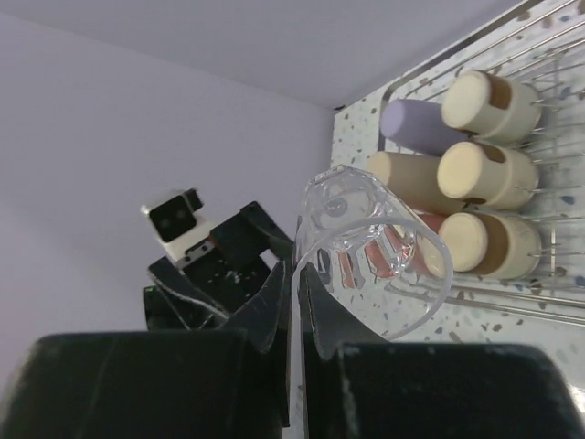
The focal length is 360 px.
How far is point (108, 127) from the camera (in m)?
0.754
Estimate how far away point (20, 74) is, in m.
0.695
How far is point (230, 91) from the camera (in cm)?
85.9
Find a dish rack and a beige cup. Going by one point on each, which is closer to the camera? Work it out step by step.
Dish rack: at (533, 45), depth ~ 45.5 cm
Beige cup: at (496, 177), depth ~ 38.0 cm
Depths: 38.0 < 45.5
Answer: beige cup
